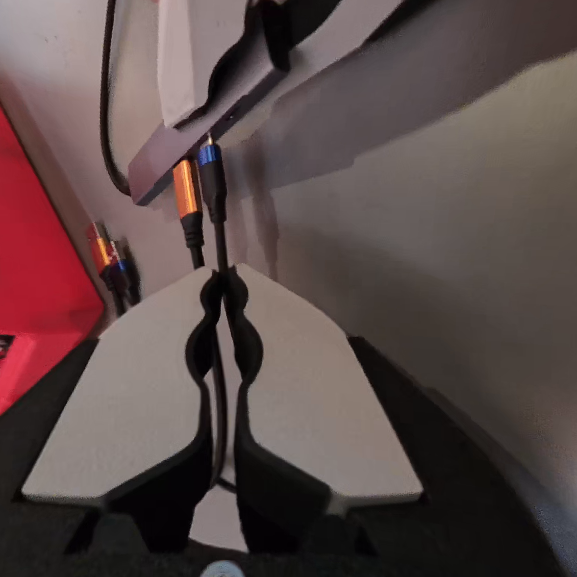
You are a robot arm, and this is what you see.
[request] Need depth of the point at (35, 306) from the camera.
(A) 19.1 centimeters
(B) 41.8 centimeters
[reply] A
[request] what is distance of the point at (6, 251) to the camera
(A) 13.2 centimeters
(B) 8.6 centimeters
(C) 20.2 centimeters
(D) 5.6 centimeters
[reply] C
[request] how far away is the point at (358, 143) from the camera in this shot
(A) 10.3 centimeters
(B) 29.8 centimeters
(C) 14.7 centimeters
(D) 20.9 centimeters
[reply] C
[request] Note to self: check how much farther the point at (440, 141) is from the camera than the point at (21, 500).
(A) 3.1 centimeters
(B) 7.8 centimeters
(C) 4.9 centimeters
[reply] B
